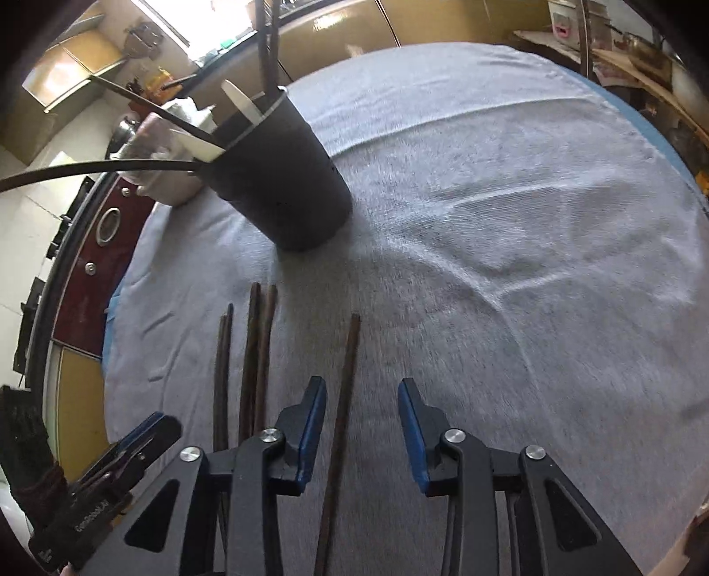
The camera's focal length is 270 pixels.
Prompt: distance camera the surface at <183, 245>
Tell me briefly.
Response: Somewhere near 298 mm.

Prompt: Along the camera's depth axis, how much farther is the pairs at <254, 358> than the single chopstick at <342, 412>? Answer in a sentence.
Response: The pairs at <254, 358> are 35 mm farther back.

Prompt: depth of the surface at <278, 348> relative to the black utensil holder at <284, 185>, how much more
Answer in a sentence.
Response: It's 33 mm farther away.

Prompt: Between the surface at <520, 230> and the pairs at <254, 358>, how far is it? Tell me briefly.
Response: ~194 mm

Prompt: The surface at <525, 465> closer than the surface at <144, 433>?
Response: yes

